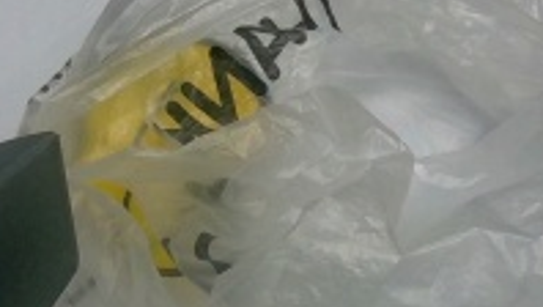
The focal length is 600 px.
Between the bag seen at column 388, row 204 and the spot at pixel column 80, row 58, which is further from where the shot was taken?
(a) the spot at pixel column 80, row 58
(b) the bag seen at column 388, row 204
(a) the spot at pixel column 80, row 58
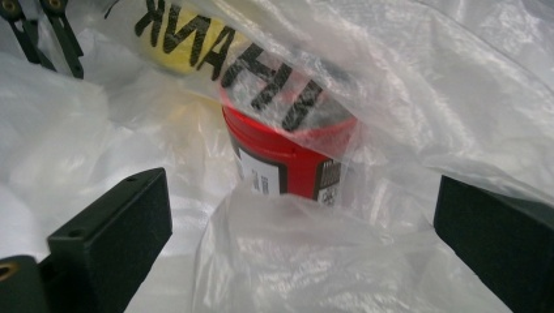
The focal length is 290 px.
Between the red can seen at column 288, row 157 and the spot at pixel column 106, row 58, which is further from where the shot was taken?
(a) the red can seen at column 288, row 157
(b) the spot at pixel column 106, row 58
(b) the spot at pixel column 106, row 58
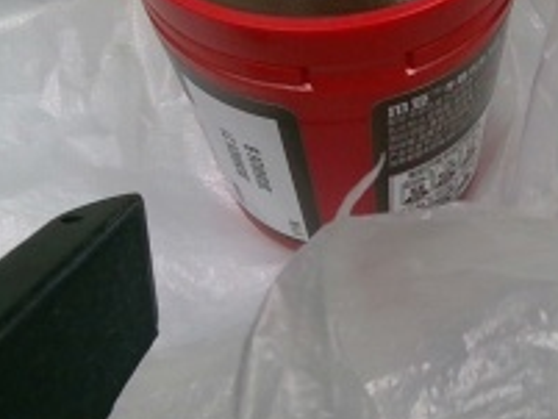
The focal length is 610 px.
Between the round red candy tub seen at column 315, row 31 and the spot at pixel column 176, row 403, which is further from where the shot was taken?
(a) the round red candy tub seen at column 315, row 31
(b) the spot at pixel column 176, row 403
(b) the spot at pixel column 176, row 403
